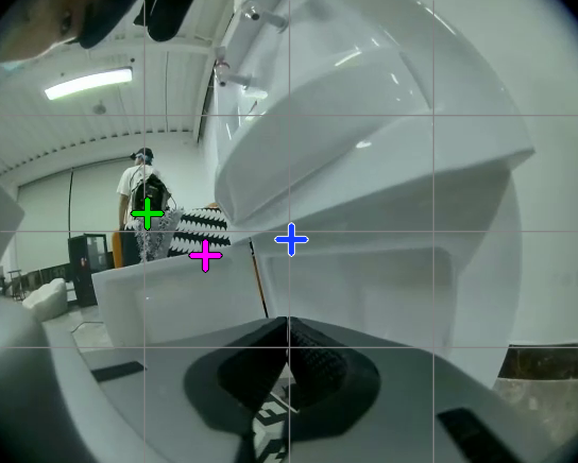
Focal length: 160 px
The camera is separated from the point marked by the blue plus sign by 18 centimetres.
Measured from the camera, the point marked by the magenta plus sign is 23 centimetres away.
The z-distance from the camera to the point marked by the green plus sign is 45 centimetres.
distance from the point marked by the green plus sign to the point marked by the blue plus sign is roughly 56 centimetres
